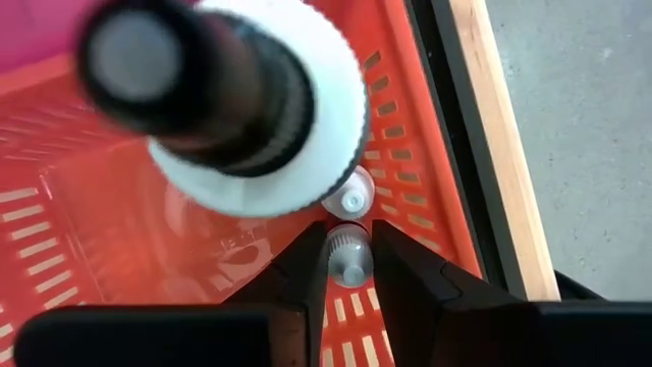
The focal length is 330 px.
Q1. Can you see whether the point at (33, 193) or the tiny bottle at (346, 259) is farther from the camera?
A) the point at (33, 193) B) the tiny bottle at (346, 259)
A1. A) the point at (33, 193)

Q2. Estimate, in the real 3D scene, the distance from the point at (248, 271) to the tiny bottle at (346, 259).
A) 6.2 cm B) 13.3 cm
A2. A) 6.2 cm

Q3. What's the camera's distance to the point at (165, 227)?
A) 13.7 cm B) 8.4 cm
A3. A) 13.7 cm

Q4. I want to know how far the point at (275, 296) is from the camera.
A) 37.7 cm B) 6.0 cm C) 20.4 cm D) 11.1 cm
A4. B) 6.0 cm

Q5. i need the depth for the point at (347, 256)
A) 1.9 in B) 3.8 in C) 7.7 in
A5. B) 3.8 in

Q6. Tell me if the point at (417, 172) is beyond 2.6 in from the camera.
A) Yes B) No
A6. A) Yes

